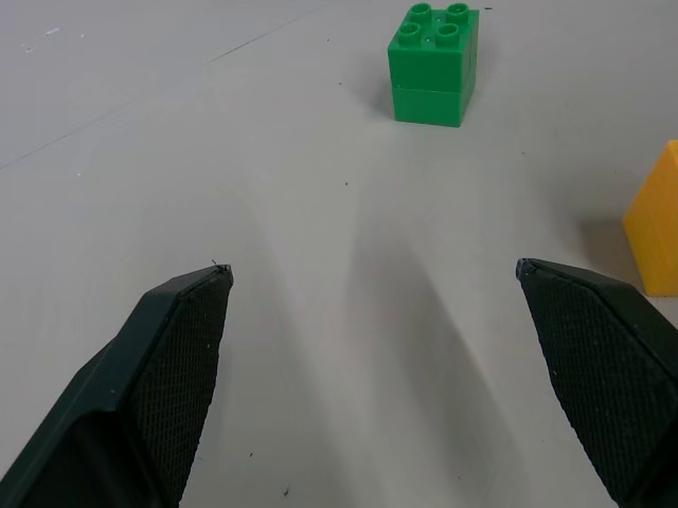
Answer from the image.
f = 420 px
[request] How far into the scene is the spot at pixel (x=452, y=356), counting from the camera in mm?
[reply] The scene depth at the spot at pixel (x=452, y=356) is 127 millimeters.
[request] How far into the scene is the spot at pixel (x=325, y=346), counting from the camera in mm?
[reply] The scene depth at the spot at pixel (x=325, y=346) is 137 millimeters.
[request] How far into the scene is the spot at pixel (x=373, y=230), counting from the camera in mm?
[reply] The scene depth at the spot at pixel (x=373, y=230) is 161 millimeters.
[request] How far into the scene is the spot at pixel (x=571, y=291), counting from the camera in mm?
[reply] The scene depth at the spot at pixel (x=571, y=291) is 79 millimeters.
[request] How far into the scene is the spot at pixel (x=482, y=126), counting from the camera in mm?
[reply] The scene depth at the spot at pixel (x=482, y=126) is 184 millimeters.
